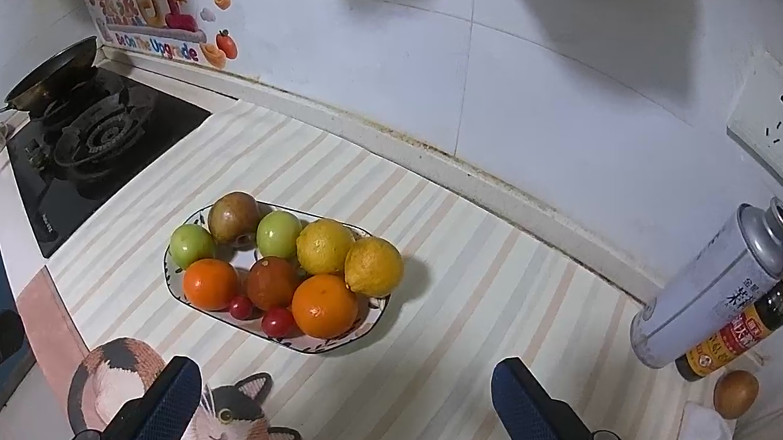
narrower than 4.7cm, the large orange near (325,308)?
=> no
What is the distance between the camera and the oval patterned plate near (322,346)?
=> approx. 35.8cm
